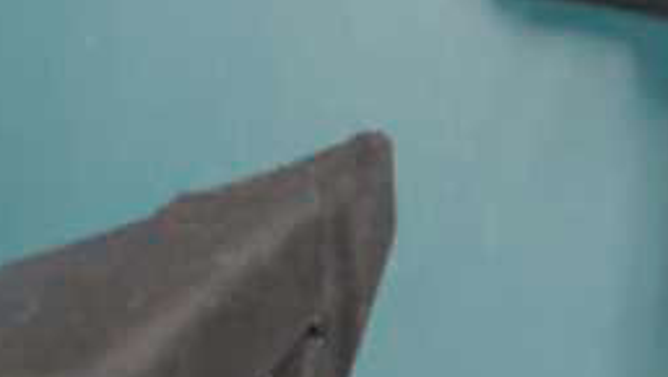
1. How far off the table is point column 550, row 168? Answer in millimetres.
0
